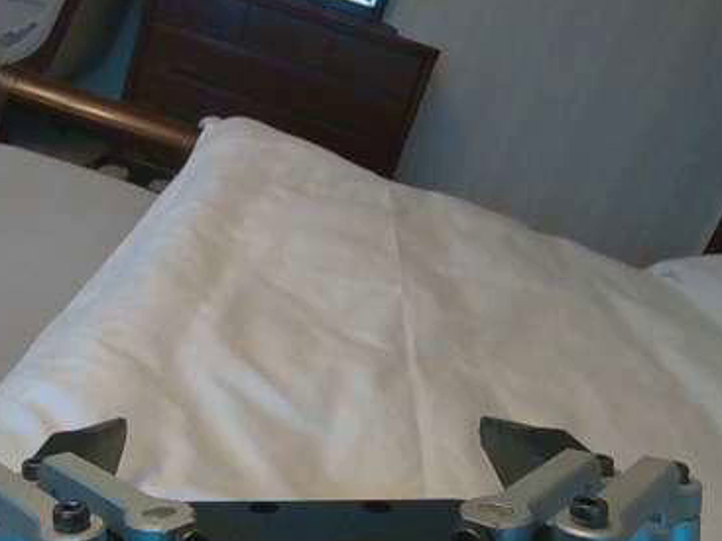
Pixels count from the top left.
(1) The surface at (x=602, y=34) is how far from the camera in feet? A rough figure will do.
Solution: Around 11 feet
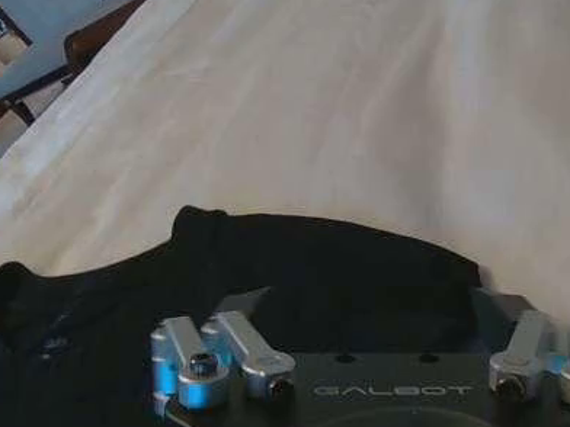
(2) The surface at (x=93, y=398) is how far from the camera in feet? A rough figure will do.
Solution: Around 1 foot
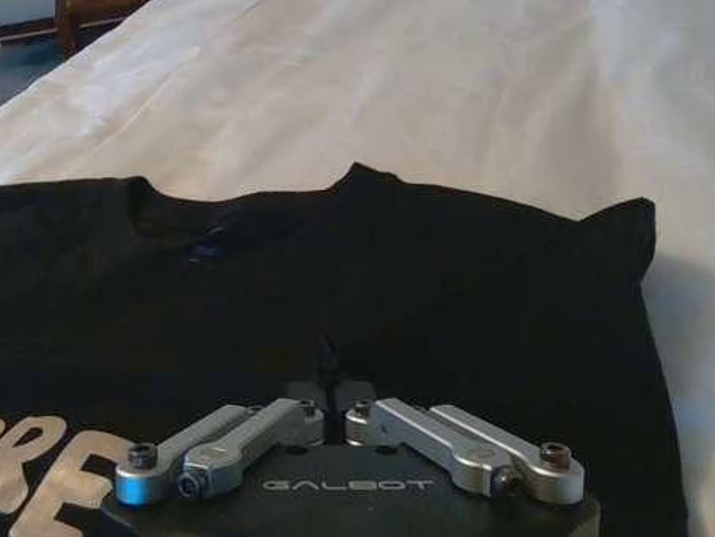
(3) The surface at (x=283, y=266) is how far from the camera in feet? A rough figure will do.
Solution: Around 1 foot
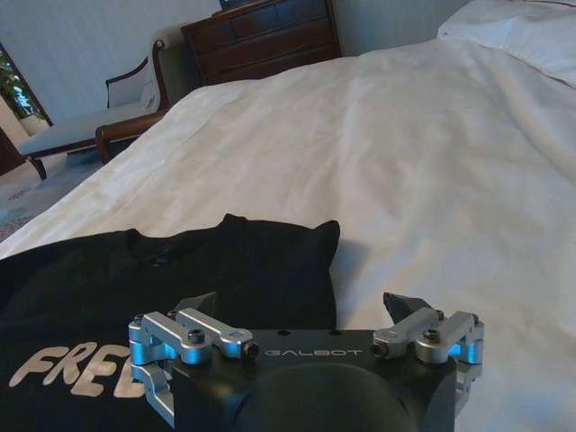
(4) The surface at (x=142, y=213) is how far from the camera in feet? A rough figure will do.
Solution: Around 2 feet
